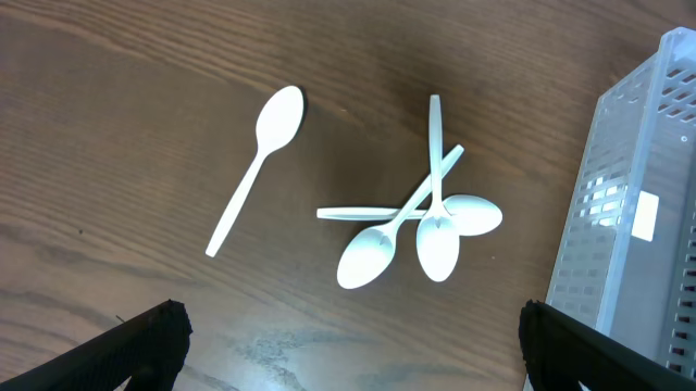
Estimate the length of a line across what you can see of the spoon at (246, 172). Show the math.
True size ≈ 14.1 cm
Opposite edges: (218, 221), (298, 88)
Apparent size = sqrt((298 - 218)^2 + (221 - 88)^2) = 155 px
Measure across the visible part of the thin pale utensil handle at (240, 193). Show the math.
True size ≈ 10.1 cm
Opposite edges: (209, 256), (260, 154)
Apparent size = sqrt((260 - 209)^2 + (256 - 154)^2) = 114 px
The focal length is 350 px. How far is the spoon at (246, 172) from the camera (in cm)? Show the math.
Depth = focal length * true size / apparent size = 350 * 14.1 / 155 = 31.8 cm
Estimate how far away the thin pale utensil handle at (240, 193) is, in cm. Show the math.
Depth = focal length * true size / apparent size = 350 * 10.1 / 114 = 31.0 cm
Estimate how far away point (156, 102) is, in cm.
33.4
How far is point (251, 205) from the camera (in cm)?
31.9
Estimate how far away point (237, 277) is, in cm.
30.6
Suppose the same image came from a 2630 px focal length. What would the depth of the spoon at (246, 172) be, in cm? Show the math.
Depth = focal length * true size / apparent size = 2630 * 14.1 / 155 = 239.2 cm
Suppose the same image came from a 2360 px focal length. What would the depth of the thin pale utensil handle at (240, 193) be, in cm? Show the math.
Depth = focal length * true size / apparent size = 2360 * 10.1 / 114 = 209.1 cm
